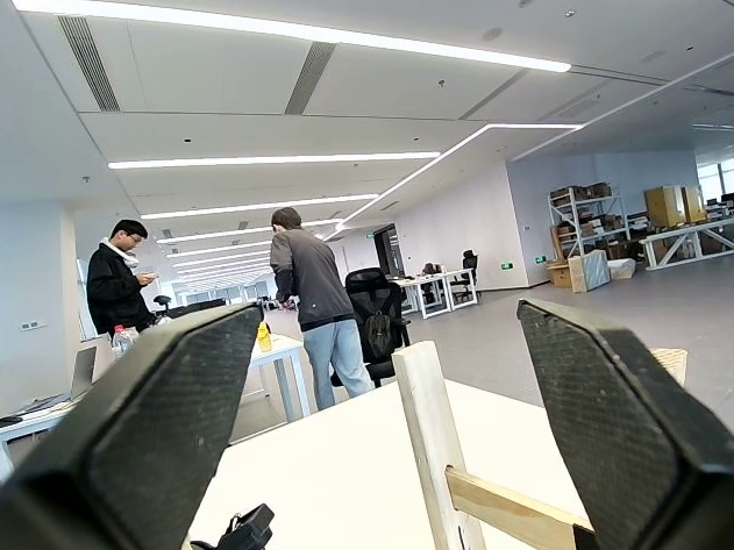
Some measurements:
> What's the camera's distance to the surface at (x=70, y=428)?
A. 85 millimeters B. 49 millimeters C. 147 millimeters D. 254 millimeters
B
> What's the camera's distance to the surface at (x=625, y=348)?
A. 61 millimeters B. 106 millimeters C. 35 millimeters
A
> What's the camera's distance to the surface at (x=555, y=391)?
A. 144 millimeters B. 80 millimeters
B
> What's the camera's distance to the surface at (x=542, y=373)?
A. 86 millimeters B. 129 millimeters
A
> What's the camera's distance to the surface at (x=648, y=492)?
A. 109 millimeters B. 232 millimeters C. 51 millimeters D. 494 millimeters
C
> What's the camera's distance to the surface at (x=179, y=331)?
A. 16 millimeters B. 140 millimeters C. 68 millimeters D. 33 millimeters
C
